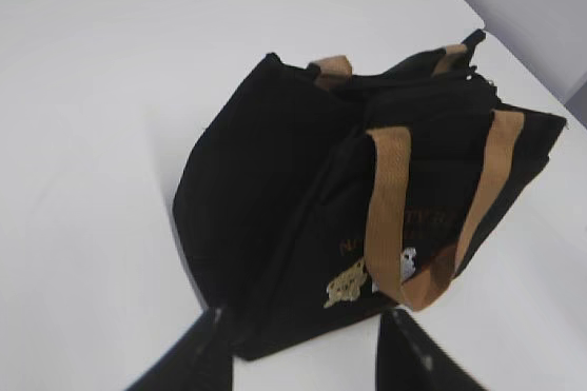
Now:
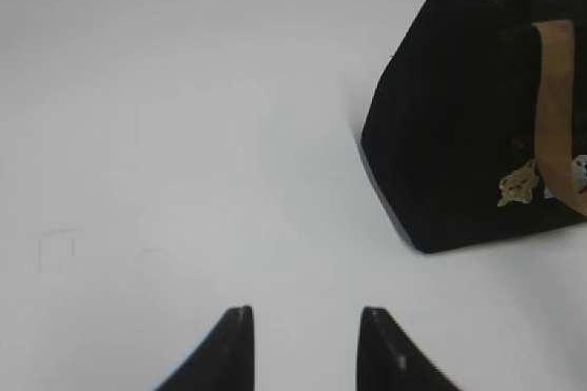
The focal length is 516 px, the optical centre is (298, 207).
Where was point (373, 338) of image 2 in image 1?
on the gripper
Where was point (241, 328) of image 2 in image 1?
on the gripper
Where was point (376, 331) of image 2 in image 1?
on the gripper
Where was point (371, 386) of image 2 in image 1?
on the gripper
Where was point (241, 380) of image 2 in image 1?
on the gripper
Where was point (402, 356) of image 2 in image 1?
on the gripper
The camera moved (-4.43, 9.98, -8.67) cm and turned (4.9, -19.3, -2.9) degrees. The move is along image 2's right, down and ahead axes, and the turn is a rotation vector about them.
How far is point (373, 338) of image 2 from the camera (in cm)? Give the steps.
Match in image 1: it moves with the camera, so can't triangulate
Depth ≈ 10.1 cm
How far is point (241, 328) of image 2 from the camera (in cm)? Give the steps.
Match in image 1: it moves with the camera, so can't triangulate
Depth ≈ 10.4 cm
